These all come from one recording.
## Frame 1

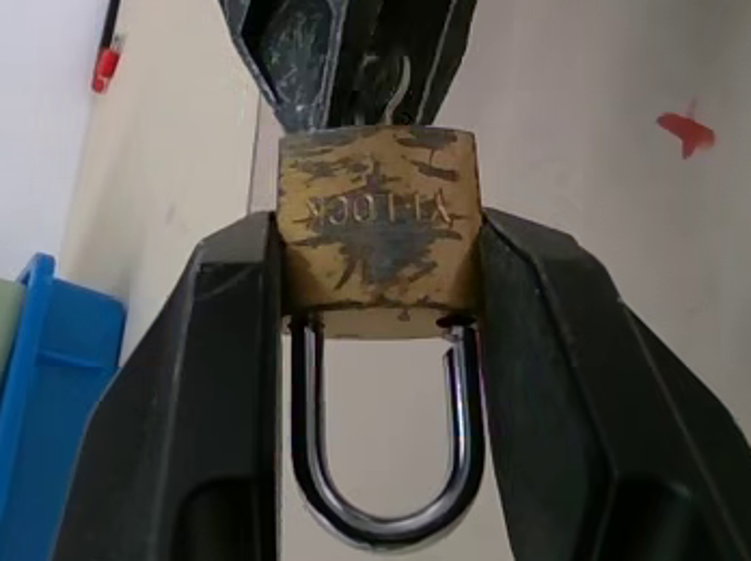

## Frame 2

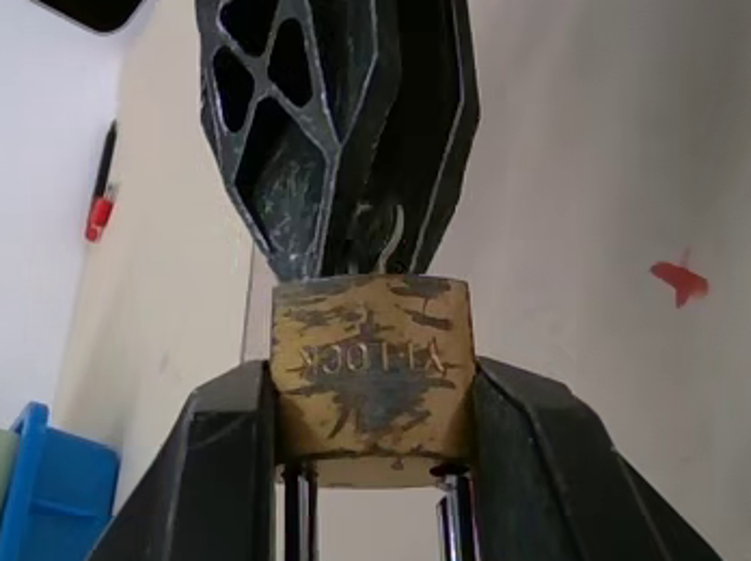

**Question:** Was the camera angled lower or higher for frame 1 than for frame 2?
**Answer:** Lower

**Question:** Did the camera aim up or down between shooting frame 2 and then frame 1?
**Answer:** Down

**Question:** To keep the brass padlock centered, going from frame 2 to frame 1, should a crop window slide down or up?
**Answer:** Up

